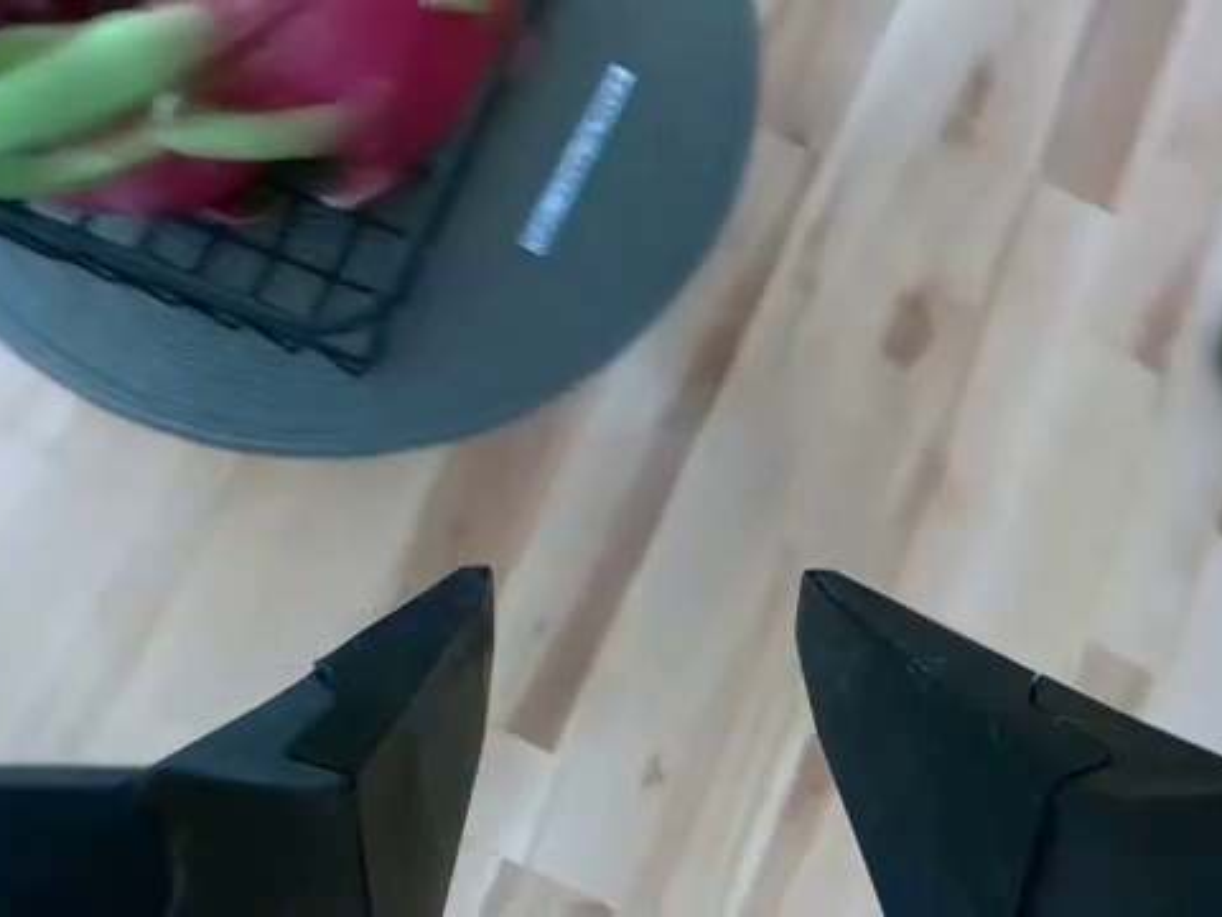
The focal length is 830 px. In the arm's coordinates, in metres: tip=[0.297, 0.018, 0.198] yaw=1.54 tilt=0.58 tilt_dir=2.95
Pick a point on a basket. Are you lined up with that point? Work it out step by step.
Basket: pixel (301, 276)
Spot straight below the gripper: (559, 640)
Error right in the picture ≈ -0.103 m
Error up in the picture ≈ 0.143 m
Picture right, in the arm's axes = (cos(yaw), sin(yaw)) = (cos(1.54), sin(1.54)) = (0.031, 1.000)
Picture up, in the arm's axes = (-sin(yaw), cos(yaw)) = (-1.000, 0.031)
Move = error right * picture right + error up * picture up = -0.103 * (0.031, 1.000) + 0.143 * (-1.000, 0.031) = (-0.146, -0.099) m
Goal = tip + move = (0.297, 0.018) + (-0.146, -0.099) = (0.151, -0.081) m
Distance to move = sqrt((-0.146)^2 + (-0.099)^2) = 0.176 m
Lined up (within 0.02 m)? 0.176 >= 0.02, so no
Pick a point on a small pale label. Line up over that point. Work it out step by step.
Small pale label: pixel (594, 128)
Spot straight below the gripper: (559, 640)
Error right in the picture ≈ 0.014 m
Error up in the picture ≈ 0.216 m
Picture right, in the arm's axes = (cos(yaw), sin(yaw)) = (cos(1.54), sin(1.54)) = (0.031, 1.000)
Picture up, in the arm's axes = (-sin(yaw), cos(yaw)) = (-1.000, 0.031)
Move = error right * picture right + error up * picture up = 0.014 * (0.031, 1.000) + 0.216 * (-1.000, 0.031) = (-0.216, 0.021) m
Goal = tip + move = (0.297, 0.018) + (-0.216, 0.021) = (0.081, 0.039) m
Distance to move = sqrt((-0.216)^2 + 0.021^2) = 0.217 m
Lined up to begin with (within 0.02 m)? 0.217 >= 0.02, so no
